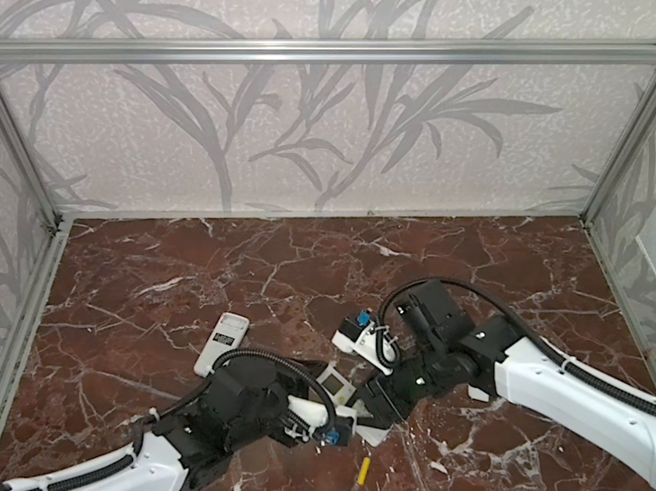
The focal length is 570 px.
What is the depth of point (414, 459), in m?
0.903
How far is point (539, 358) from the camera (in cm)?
57.4
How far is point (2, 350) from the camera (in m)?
1.094
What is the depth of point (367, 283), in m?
1.137
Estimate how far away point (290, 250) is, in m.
1.193
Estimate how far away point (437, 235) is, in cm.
122.0
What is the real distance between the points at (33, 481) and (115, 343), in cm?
57.8
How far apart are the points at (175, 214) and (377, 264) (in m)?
0.470
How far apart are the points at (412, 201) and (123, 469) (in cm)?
91.2
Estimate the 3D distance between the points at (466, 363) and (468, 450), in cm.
36.7
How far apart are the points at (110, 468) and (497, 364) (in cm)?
39.7
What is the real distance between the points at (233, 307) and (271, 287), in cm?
8.6
